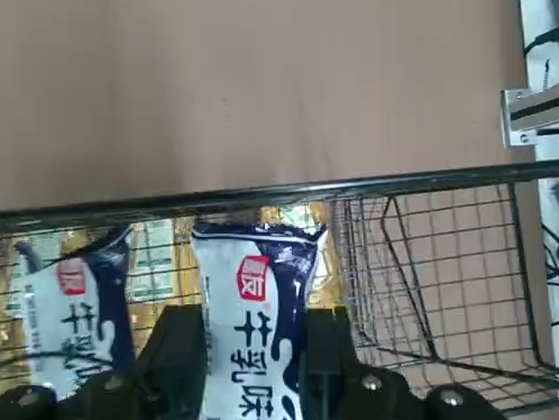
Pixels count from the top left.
Compare the similar packet at (75, 311) with pixel (258, 372): which one is closer to the camera?
Pixel (258, 372)
Depth of pixel (53, 300) from the viewer?
Approx. 179 millimeters
Find the distance between pixel (185, 140) and the camera.
Approx. 549 millimeters
In this picture, how far from the camera is pixel (102, 244)?
Approx. 189 millimeters
What is the depth value of pixel (434, 317)?
Approx. 588 millimeters
From where this photo was taken, how far away is pixel (12, 45)?
Approx. 529 millimeters
